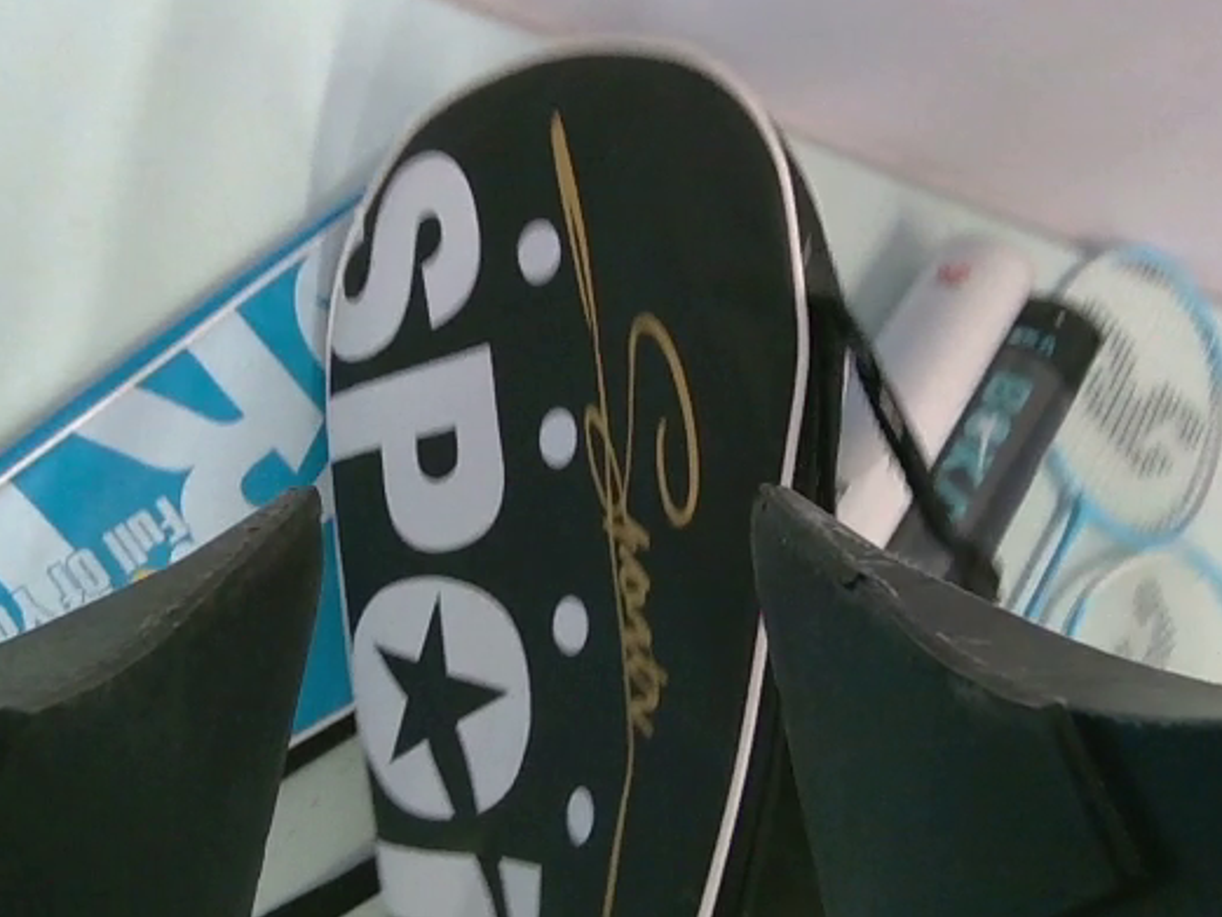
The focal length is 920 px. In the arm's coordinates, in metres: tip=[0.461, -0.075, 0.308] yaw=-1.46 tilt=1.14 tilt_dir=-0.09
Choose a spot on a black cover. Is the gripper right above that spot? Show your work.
Black cover: at (571, 249)
Going straight down, the gripper lands at: (288, 567)
Offset right in the image ≈ 0.060 m
Offset up in the image ≈ 0.097 m
Image right, in the arm's axes = (cos(yaw), sin(yaw)) = (cos(-1.46), sin(-1.46)) = (0.111, -0.994)
Image up, in the arm's axes = (-sin(yaw), cos(yaw)) = (0.994, 0.111)
Move = offset right * image right + offset up * image up = 0.060 * (0.111, -0.994) + 0.097 * (0.994, 0.111) = (0.103, -0.049) m
New position = tip + move = (0.461, -0.075) + (0.103, -0.049) = (0.564, -0.124) m
Distance to move = sqrt(0.103^2 + (-0.049)^2) = 0.114 m
Lined up (within 0.02 m)? 0.114 >= 0.02, so no
